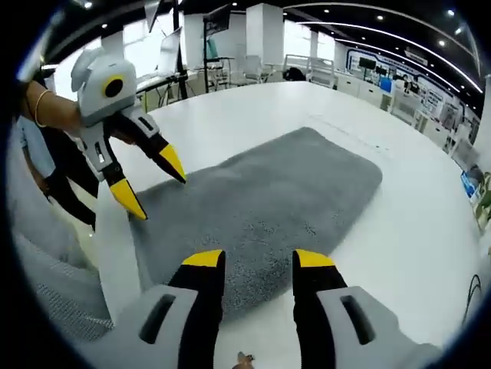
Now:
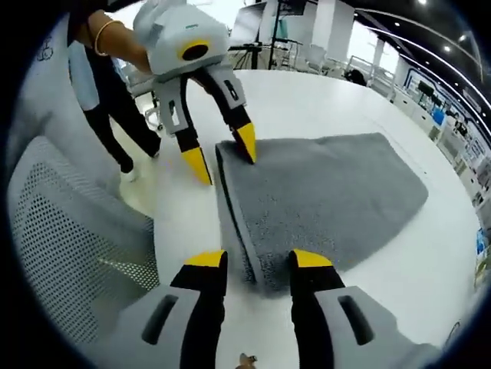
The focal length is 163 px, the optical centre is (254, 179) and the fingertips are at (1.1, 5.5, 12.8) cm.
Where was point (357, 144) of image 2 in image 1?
[284, 145]
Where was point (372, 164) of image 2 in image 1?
[306, 159]
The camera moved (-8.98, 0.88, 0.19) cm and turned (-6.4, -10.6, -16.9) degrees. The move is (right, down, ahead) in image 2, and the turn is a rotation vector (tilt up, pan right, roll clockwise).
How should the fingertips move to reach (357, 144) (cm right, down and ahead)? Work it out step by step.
Match in image 1: (284, 145)
Lens distortion: too large to triangulate
Depth by eye ≈ 25.1 cm
Right of the camera ≈ 19.0 cm
Down from the camera ≈ -6.3 cm
From the fingertips = (right, down, depth) - fingertips = (19.0, -6.3, 25.1) - (1.1, 5.5, 12.8) = (17.9, -11.8, 12.3) cm
Would the fingertips close on that exact spot? no
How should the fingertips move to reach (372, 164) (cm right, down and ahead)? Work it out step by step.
Match in image 1: (306, 159)
Lens distortion: too large to triangulate
Depth by eye ≈ 22.4 cm
Right of the camera ≈ 20.3 cm
Down from the camera ≈ -2.6 cm
From the fingertips = (right, down, depth) - fingertips = (20.3, -2.6, 22.4) - (1.1, 5.5, 12.8) = (19.2, -8.1, 9.6) cm
Would the fingertips close on that exact spot? no
